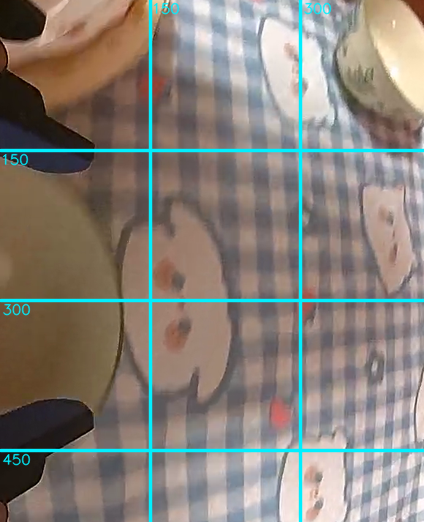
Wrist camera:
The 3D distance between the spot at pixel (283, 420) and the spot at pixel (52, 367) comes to 19.3 centimeters.
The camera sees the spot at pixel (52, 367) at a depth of 15.6 centimeters.
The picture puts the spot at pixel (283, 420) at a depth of 29.8 centimeters.
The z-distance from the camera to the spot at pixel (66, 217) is 15.6 centimeters.
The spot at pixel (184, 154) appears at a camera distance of 27.7 centimeters.
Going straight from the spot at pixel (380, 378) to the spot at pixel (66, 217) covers 31.0 centimeters.
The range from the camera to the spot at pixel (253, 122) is 31.1 centimeters.
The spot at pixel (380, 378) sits 36.2 centimeters from the camera.
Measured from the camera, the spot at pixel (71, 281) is 16.0 centimeters away.
